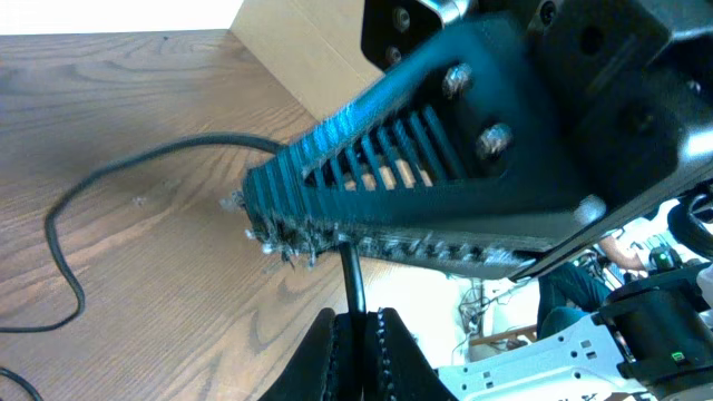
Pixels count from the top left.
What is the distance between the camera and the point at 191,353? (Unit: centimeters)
42.8 centimeters.
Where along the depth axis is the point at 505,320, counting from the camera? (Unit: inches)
102.0 inches.
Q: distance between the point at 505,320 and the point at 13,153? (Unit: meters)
2.768 meters.
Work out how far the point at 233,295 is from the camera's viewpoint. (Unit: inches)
20.0 inches.
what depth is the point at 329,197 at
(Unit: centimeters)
8.4 centimeters.
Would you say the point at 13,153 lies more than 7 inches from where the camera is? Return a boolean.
True
